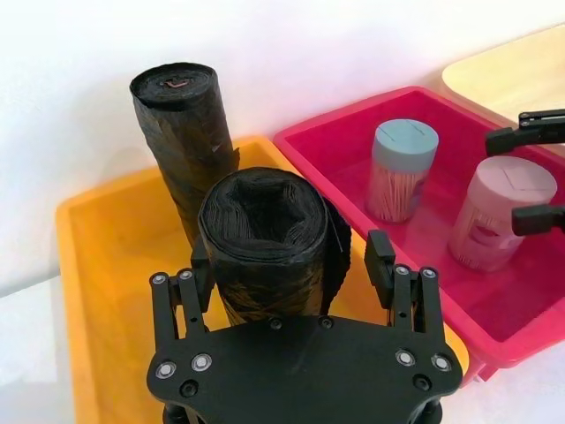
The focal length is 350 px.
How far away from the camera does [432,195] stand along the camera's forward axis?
1.152 ft

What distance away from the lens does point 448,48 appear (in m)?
0.389

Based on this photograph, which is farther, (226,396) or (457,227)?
(457,227)

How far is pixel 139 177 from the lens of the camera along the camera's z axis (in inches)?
10.90

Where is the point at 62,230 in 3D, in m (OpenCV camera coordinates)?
(-0.154, 0.012, 0.242)

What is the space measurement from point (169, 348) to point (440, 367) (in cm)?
8.2

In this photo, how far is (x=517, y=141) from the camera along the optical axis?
0.225 metres

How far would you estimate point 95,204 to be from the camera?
0.266 m

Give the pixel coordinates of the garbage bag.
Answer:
[265, 238]

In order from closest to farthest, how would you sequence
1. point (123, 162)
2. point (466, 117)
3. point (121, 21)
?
point (121, 21)
point (123, 162)
point (466, 117)

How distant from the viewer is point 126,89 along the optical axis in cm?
23.5

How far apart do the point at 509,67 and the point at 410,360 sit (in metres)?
0.490

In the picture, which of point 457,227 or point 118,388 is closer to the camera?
point 118,388

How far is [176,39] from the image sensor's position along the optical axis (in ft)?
0.765

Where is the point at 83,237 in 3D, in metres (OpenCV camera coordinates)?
(-0.151, 0.018, 0.263)

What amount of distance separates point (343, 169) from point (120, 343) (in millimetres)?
267

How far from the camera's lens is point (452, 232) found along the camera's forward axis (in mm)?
294

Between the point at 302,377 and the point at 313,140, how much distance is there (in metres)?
0.265
